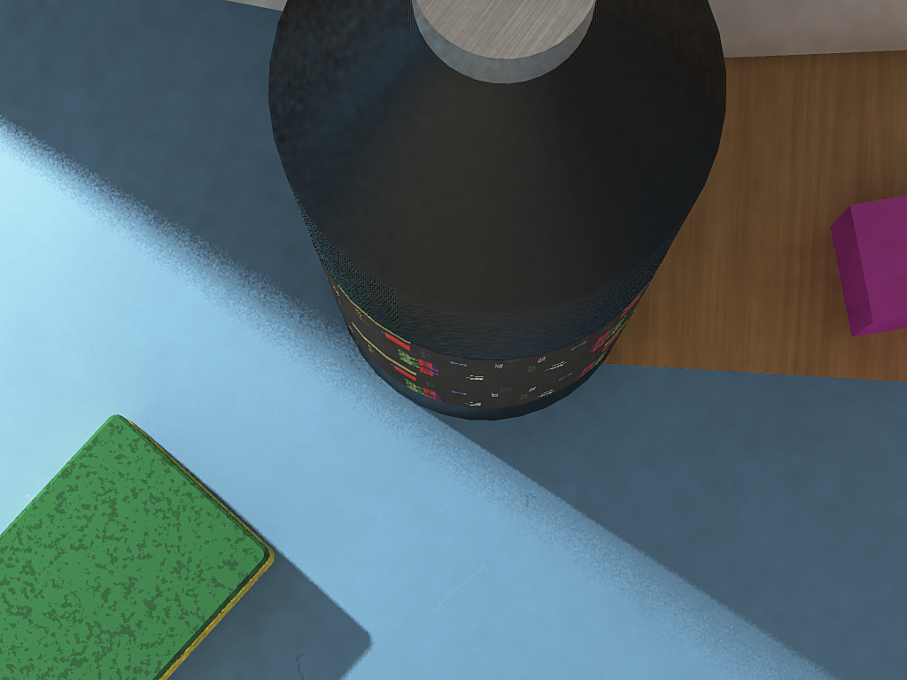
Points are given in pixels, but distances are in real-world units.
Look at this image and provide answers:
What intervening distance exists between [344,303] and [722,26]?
0.16 metres

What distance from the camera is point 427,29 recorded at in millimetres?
345

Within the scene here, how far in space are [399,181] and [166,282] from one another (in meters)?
0.27

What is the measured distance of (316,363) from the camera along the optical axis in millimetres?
646

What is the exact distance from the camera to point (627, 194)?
0.40 meters

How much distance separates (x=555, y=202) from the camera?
38.8cm

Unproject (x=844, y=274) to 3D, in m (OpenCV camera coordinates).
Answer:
(0.115, -0.019, 0.641)

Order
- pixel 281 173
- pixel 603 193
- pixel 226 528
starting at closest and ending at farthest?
pixel 603 193, pixel 226 528, pixel 281 173

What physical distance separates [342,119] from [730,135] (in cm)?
28.2

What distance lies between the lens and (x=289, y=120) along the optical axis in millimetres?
410

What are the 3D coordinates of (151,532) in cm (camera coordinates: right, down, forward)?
(-8.5, 5.4, 61.4)

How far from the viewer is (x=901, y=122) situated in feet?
2.15

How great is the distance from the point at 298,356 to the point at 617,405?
96 millimetres

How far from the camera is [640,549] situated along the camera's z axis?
63.9 cm

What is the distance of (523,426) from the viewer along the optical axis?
0.64m

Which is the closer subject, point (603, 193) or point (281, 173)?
point (603, 193)

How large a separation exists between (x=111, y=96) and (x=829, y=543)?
25.2 cm

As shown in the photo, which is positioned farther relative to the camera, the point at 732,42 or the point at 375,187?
the point at 732,42

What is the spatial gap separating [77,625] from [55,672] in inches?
0.56

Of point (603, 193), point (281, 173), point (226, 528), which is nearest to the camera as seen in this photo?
point (603, 193)

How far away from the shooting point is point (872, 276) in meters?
0.61

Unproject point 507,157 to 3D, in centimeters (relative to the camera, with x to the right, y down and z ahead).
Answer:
(0.9, -3.1, 37.5)
